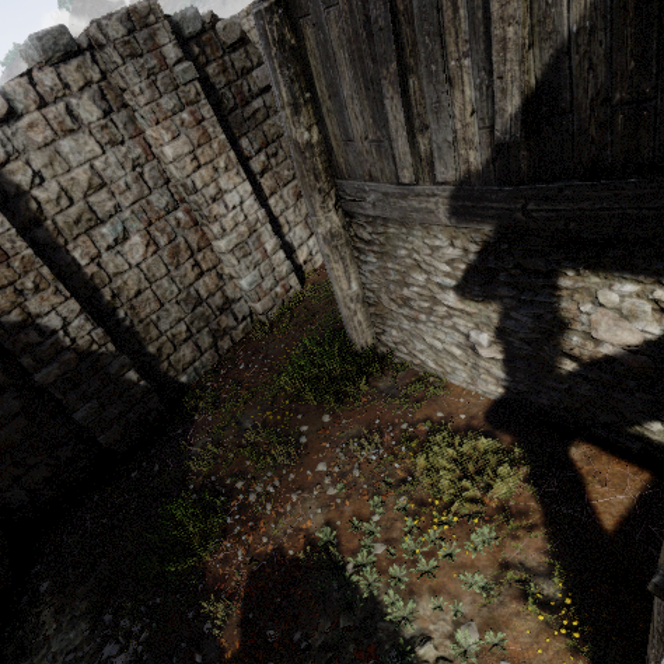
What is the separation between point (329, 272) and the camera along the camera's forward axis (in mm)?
6700

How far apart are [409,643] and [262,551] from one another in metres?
2.08

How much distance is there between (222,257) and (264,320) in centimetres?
174

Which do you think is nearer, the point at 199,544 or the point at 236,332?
the point at 199,544

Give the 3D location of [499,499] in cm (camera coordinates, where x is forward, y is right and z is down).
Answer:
(484, 173, 176)

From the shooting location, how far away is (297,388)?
7.50 metres

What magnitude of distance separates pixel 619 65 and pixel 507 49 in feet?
2.31

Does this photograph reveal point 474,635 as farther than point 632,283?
Yes

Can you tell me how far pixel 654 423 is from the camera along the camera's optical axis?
4208 millimetres

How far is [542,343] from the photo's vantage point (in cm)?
466

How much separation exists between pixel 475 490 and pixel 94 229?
7260mm

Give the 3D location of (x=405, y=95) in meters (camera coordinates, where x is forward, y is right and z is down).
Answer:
(4.25, 0.65, -2.13)

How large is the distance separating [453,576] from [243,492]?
10.1 ft

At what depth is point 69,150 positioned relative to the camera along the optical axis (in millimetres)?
7196

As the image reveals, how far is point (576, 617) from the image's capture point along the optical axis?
12.2ft

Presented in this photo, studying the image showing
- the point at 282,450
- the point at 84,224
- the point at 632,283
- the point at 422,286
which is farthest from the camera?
the point at 84,224

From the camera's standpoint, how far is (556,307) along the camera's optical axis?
427 centimetres

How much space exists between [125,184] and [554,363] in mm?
7414

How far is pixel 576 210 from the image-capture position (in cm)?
356

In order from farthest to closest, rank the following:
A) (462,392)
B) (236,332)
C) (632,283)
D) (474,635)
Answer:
(236,332)
(462,392)
(474,635)
(632,283)

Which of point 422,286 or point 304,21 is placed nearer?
point 304,21

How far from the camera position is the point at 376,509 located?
5215 millimetres

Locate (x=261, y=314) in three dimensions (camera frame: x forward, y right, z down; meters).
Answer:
(10.18, -1.65, -0.38)
